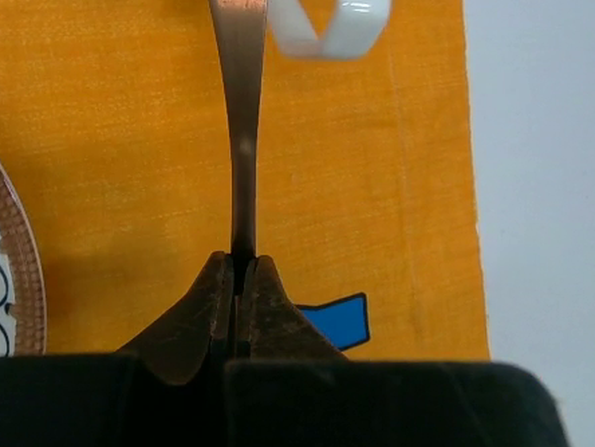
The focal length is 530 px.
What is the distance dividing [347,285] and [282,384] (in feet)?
0.715

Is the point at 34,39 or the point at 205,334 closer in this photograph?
the point at 205,334

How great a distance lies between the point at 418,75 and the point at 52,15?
16.4 cm

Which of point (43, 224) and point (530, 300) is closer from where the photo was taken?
point (43, 224)

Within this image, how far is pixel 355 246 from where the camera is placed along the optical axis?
0.816 feet

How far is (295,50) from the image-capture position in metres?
0.157

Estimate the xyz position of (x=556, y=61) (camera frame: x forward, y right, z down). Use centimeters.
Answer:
(29.6, 14.4, -9.0)

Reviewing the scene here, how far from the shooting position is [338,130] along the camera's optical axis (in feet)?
0.786

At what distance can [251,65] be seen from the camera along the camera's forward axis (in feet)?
0.439

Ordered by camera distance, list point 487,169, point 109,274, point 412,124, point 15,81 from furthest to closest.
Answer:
point 487,169 > point 412,124 > point 109,274 > point 15,81

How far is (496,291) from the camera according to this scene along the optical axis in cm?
29.1

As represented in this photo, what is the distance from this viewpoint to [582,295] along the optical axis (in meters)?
0.321

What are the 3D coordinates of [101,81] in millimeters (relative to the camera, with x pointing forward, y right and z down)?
(194, -75, -54)

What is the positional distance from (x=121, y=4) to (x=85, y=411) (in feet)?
0.642

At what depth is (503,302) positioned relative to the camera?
29.4 centimetres

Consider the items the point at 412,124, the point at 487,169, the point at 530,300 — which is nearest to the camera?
the point at 412,124

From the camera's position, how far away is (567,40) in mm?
298

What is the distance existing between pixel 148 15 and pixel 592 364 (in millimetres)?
319

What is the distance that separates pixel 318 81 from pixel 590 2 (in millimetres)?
184

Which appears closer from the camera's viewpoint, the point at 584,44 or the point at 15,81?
the point at 15,81

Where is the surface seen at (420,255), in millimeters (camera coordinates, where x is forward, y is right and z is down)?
(265, 61, 16)

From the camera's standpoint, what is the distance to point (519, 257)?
0.296m

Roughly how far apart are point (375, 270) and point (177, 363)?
188 millimetres
